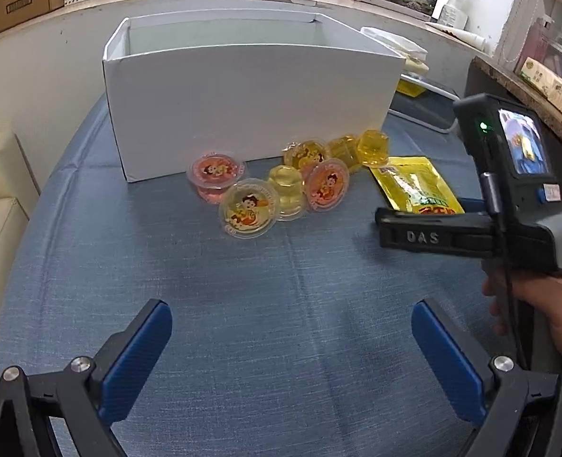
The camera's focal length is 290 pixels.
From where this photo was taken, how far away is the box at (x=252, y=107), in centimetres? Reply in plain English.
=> From the look of it, the box at (x=252, y=107) is 23.5 centimetres from the camera.
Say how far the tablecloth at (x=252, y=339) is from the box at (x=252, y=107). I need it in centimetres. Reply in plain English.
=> The distance separating the tablecloth at (x=252, y=339) and the box at (x=252, y=107) is roughly 18.4 centimetres.
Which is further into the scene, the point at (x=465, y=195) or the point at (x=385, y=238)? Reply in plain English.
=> Of the point at (x=465, y=195) and the point at (x=385, y=238), the one sitting further away is the point at (x=465, y=195).
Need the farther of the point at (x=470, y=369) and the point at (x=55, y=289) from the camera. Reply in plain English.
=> Between the point at (x=470, y=369) and the point at (x=55, y=289), the object deeper in the scene is the point at (x=55, y=289).
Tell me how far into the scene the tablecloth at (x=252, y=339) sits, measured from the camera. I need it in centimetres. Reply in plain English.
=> From where the picture was taken, the tablecloth at (x=252, y=339) is about 17.6 centimetres away.
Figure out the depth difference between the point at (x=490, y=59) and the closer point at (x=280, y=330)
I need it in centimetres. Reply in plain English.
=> The additional distance from the camera to the point at (x=490, y=59), beyond the point at (x=280, y=330), is 38.0 centimetres.
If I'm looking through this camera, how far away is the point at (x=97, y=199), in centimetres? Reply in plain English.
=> The z-distance from the camera to the point at (x=97, y=199) is 22.8 centimetres.
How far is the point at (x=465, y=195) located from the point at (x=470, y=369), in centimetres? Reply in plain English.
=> The straight-line distance between the point at (x=465, y=195) and the point at (x=470, y=369) is 30.5 centimetres.
